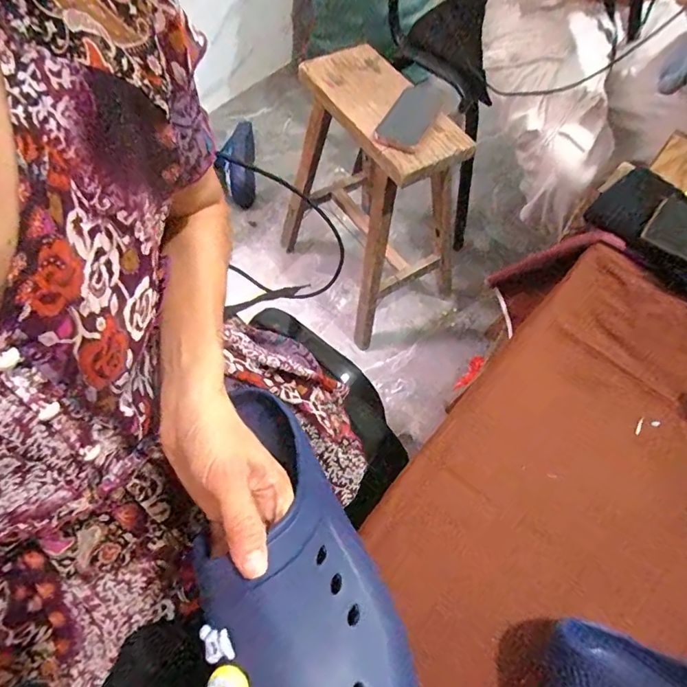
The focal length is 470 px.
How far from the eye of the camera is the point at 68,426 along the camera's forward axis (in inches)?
11.32

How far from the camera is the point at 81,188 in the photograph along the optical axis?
225 mm

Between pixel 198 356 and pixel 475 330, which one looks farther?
pixel 475 330

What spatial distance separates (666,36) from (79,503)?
1204 mm

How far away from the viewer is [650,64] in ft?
2.966

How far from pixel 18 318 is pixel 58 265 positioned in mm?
32

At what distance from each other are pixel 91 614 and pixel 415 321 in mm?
1038

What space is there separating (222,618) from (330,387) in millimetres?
316

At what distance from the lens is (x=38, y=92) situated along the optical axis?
0.195 metres

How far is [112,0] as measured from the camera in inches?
8.18

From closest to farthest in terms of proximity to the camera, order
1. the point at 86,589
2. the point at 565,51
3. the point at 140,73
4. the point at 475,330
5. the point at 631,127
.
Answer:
the point at 140,73, the point at 86,589, the point at 565,51, the point at 631,127, the point at 475,330

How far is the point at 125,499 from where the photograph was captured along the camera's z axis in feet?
1.301

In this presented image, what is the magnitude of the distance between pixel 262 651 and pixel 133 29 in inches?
13.11

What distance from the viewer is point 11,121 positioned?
18.7cm

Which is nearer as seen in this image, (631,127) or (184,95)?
(184,95)

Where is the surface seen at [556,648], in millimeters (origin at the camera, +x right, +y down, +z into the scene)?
(140, 201, 308)

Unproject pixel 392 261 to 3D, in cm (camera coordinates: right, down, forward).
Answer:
(11.8, -19.7, 112.5)

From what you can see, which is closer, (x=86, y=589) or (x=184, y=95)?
(x=184, y=95)

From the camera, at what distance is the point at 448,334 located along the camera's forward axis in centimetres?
125.0

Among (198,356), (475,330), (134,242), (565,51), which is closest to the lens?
(134,242)

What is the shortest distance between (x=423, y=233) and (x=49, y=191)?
4.260 ft

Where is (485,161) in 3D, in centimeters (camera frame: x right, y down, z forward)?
(48.1, -61.8, 158.8)

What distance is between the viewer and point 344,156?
1.532 meters
